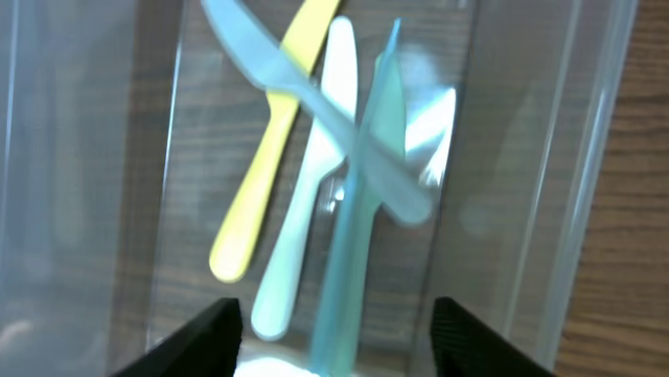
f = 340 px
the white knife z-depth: 184 millimeters
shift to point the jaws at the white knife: 4 millimeters left, 10 millimeters up
